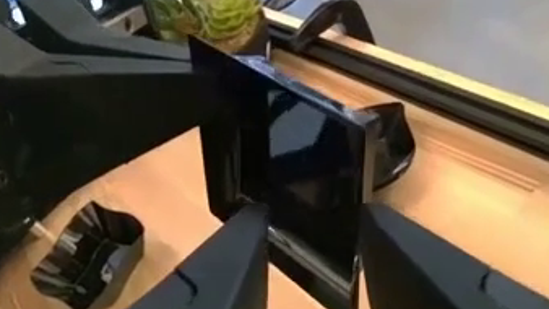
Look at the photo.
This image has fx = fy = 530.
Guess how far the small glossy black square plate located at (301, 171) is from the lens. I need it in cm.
Somewhere near 12.2 cm.
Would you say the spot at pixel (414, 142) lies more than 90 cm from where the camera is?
no
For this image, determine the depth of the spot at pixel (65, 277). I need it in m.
Depth: 0.442 m.
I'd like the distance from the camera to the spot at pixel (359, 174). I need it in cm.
10.8 cm or so.
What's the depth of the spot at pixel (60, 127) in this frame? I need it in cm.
Close to 14.4 cm.
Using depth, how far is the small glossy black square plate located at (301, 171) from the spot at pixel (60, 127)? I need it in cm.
Just about 6.9 cm.
